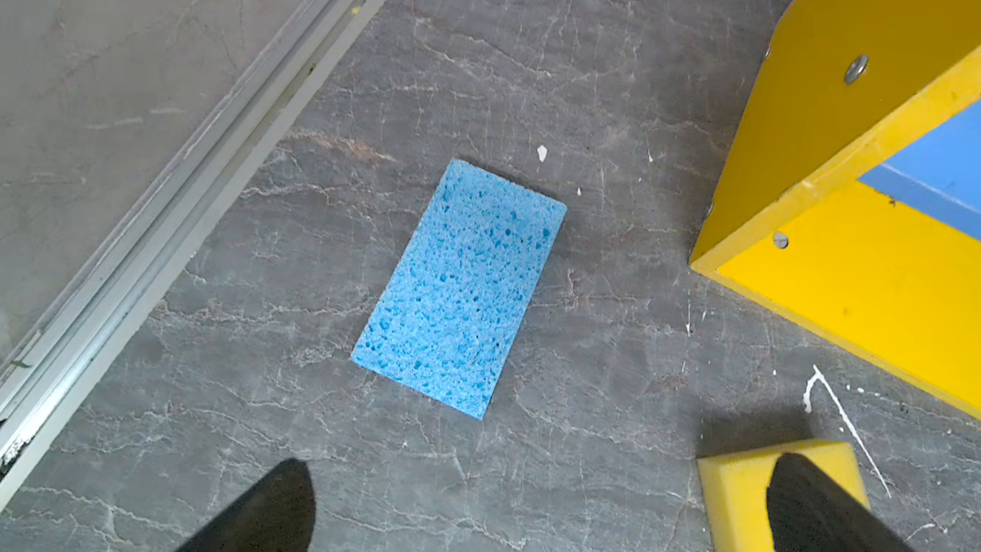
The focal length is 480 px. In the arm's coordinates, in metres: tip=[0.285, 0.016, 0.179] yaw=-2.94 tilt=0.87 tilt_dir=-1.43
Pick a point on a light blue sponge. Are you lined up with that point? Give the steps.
Light blue sponge: pixel (442, 325)
Where the gripper would land if lowered vertically: (514, 457)
Error right in the image ≈ -0.041 m
Error up in the image ≈ 0.060 m
Image right, in the arm's axes = (cos(yaw), sin(yaw)) = (cos(-2.94), sin(-2.94)) = (-0.980, -0.200)
Image up, in the arm's axes = (-sin(yaw), cos(yaw)) = (0.200, -0.980)
Move = error right · image right + error up · image up = -0.041 · (-0.980, -0.200) + 0.060 · (0.200, -0.980) = (0.052, -0.051) m
Goal = tip + move = (0.285, 0.016) + (0.052, -0.051) = (0.337, -0.035) m
Distance to move = √(0.052² + (-0.051)²) = 0.073 m
Lined up (within 0.02 m)? 0.073 ≥ 0.02, so no
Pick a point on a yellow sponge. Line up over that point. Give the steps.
Yellow sponge: pixel (737, 474)
Where the gripper would land if lowered vertically: (514, 457)
Error right in the image ≈ 0.105 m
Error up in the image ≈ -0.007 m
Image right, in the arm's axes = (cos(yaw), sin(yaw)) = (cos(-2.94), sin(-2.94)) = (-0.980, -0.200)
Image up, in the arm's axes = (-sin(yaw), cos(yaw)) = (0.200, -0.980)
Move = error right · image right + error up · image up = 0.105 · (-0.980, -0.200) + (-0.007) · (0.200, -0.980) = (-0.104, -0.014) m
Goal = tip + move = (0.285, 0.016) + (-0.104, -0.014) = (0.181, 0.002) m
Distance to move = √((-0.104)² + (-0.014)²) = 0.105 m
Lined up already (within 0.02 m)? 0.105 ≥ 0.02, so no
